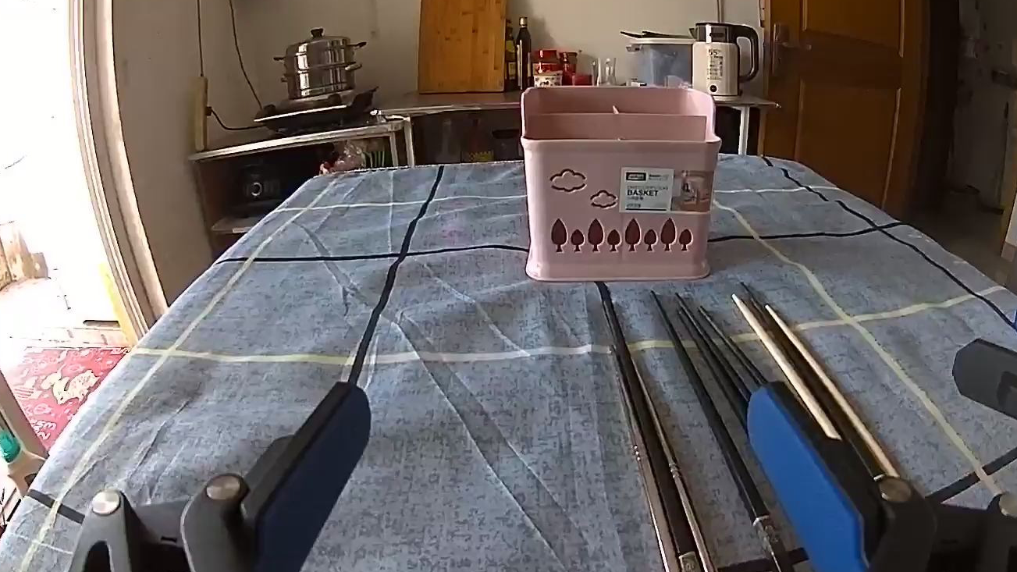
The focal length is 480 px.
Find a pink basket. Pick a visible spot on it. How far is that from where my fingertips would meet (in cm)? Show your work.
Where the fingertips would meet: at (555, 376), depth ~ 13.1 cm
Pink basket: at (616, 163), depth ~ 33.8 cm
Forward = object depth - fingertip depth = 33.8 - 13.1 = 20.7 cm
Right of the fingertips ~ 4.4 cm
Down from the fingertips ~ -9.8 cm
Straight-line distance = sqrt(forward**2 + right**2 + down**2) = sqrt(20.7**2 + 4.4**2 + (-9.8)**2) = 23.3 cm
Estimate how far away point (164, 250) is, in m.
1.06
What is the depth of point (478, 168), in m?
0.68
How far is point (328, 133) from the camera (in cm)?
119.1
